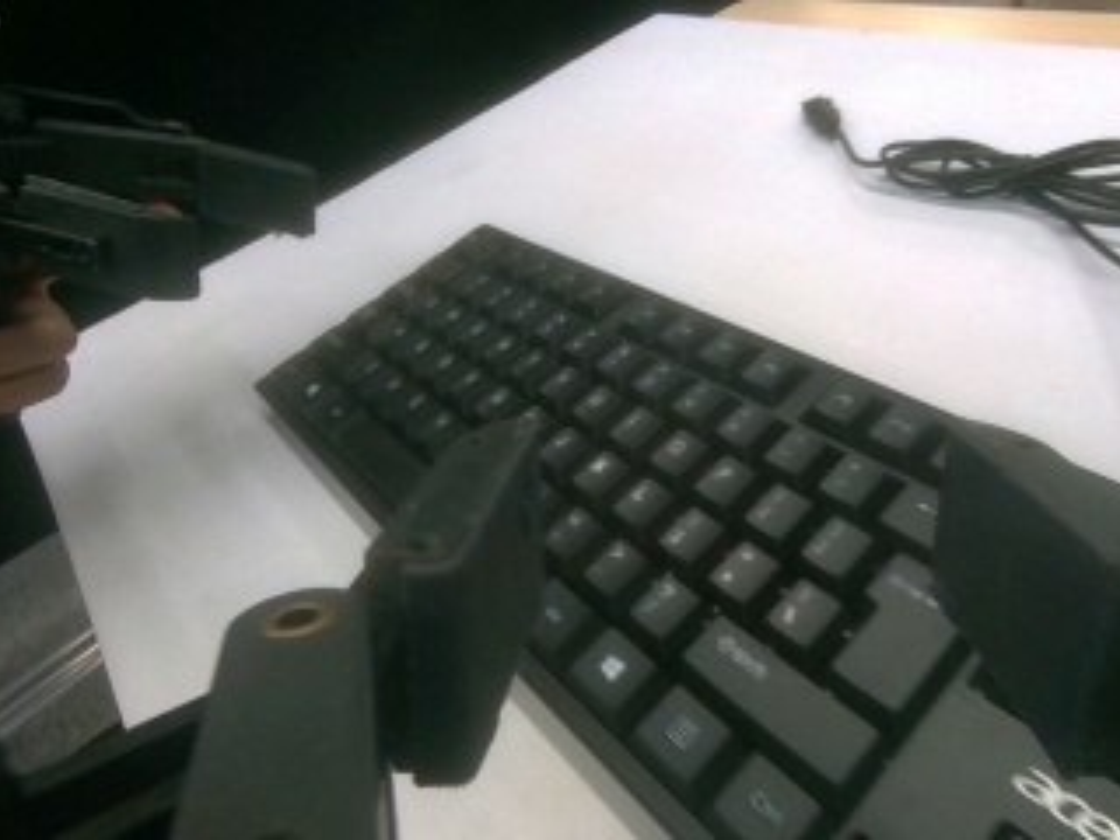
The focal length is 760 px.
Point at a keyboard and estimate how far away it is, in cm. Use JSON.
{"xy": [750, 666], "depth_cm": 17.2}
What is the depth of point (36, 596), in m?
1.228
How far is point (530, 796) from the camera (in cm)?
18.3
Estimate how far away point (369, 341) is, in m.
0.314
